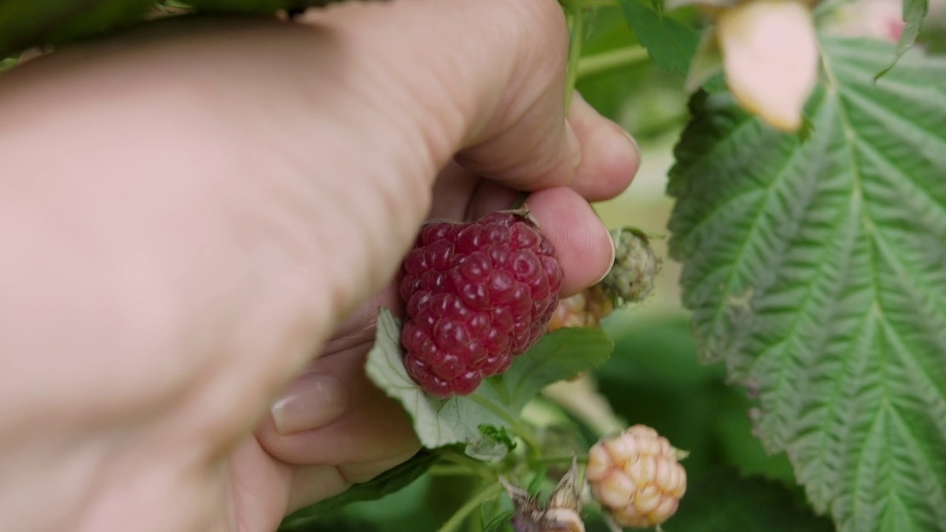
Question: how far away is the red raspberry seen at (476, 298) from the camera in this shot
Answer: 18.4 cm

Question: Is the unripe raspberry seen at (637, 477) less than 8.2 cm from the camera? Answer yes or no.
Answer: No

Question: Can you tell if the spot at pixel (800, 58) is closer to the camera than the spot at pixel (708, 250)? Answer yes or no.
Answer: Yes

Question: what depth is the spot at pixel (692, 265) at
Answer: 23.3 cm

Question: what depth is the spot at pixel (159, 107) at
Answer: 14.8 cm

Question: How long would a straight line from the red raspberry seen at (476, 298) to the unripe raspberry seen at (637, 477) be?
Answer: 3.9 cm

